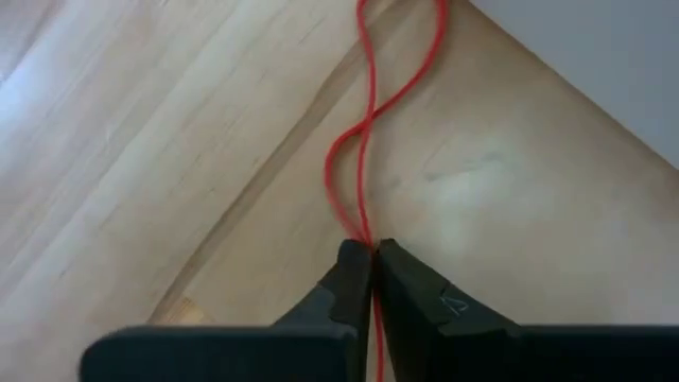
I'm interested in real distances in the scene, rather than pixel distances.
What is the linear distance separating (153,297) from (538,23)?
0.468 feet

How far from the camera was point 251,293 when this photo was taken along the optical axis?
0.107m

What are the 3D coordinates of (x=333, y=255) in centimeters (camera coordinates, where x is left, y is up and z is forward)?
(0.3, -1.9, 10.5)

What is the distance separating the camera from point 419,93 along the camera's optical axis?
0.332 feet

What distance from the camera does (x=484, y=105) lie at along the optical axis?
0.101 m

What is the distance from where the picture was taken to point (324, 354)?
0.115ft

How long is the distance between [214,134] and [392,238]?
6.2 cm

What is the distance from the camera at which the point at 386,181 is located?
10.3cm

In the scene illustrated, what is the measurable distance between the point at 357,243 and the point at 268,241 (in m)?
0.027

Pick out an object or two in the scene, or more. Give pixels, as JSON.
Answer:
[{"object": "thin red band", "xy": [361, 159]}]

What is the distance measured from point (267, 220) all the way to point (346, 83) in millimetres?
47

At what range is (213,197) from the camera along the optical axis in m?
0.105

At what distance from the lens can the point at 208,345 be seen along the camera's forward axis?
3.5 centimetres

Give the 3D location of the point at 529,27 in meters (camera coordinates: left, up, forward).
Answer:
(-0.054, 0.049, 0.099)

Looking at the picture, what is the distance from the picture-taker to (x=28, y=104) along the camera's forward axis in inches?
4.16
